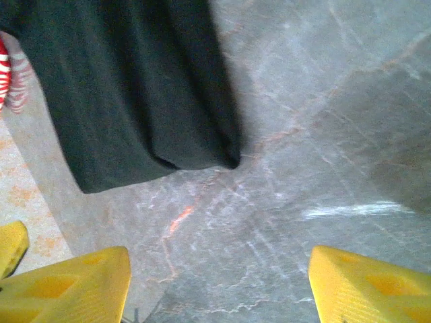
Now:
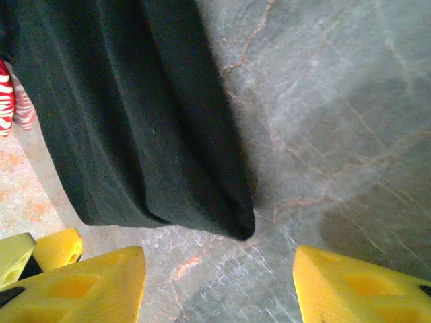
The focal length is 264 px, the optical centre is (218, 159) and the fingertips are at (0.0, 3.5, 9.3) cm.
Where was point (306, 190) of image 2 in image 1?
[280, 125]
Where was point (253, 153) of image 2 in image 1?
[241, 101]
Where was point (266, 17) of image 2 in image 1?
out of view
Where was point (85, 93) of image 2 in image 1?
[106, 55]
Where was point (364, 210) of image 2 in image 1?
[319, 133]
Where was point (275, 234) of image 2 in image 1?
[256, 168]
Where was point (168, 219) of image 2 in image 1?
[172, 161]
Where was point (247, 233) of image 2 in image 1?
[234, 163]
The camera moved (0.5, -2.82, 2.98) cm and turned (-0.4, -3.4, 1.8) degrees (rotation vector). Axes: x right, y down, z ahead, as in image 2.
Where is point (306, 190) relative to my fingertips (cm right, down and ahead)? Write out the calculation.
Same point in image 1: (280, 125)
Lens distortion: small
Without the rotation = (280, 125) rotated by (0.4, 3.4, -1.8) degrees = (296, 120)
Disparity in y = 120 − 190 = -70 px
Pixels from centre = 120 − 159 = -39 px
Depth = (focal length × move down − pixels from centre × move ahead) ÷ disparity = (264 × (-2.82) − (-39) × 2.98) ÷ (-70) = (-744.48 − (-116.22)) ÷ (-70) = -628.26 ÷ (-70) = 9.0 cm
Right of the camera = (x − centre x) × depth ÷ focal length = (306 − 218) × 9.0 ÷ 264 = 3.0 cm
Down from the camera = (y − centre y) × depth ÷ focal length = (190 − 159) × 9.0 ÷ 264 = 1.1 cm
Offset = (right, down, depth) − fingertips = (3.0, 1.1, 9.0) − (0.0, 3.5, 9.3) = (3.0, -2.4, -0.3) cm
Would closing now pinch that exact spot? no
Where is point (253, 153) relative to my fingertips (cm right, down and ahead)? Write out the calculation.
Same point in image 1: (241, 101)
Lens distortion: small
Without the rotation = (241, 101) rotated by (0.4, 3.4, -1.8) degrees = (255, 98)
Disparity in y = 98 − 153 = -55 px
Pixels from centre = 98 − 159 = -61 px
Depth = (focal length × move down − pixels from centre × move ahead) ÷ disparity = (264 × (-2.82) − (-61) × 2.98) ÷ (-55) = (-744.48 − (-181.78)) ÷ (-55) = -562.7 ÷ (-55) = 10.2 cm
Right of the camera = (x − centre x) × depth ÷ focal length = (253 − 218) × 10.2 ÷ 264 = 1.4 cm
Down from the camera = (y − centre y) × depth ÷ focal length = (153 − 159) × 10.2 ÷ 264 = -0.2 cm
Offset = (right, down, depth) − fingertips = (1.4, -0.2, 10.2) − (0.0, 3.5, 9.3) = (1.4, -3.7, 0.9) cm
Would closing now pinch that exact spot? no
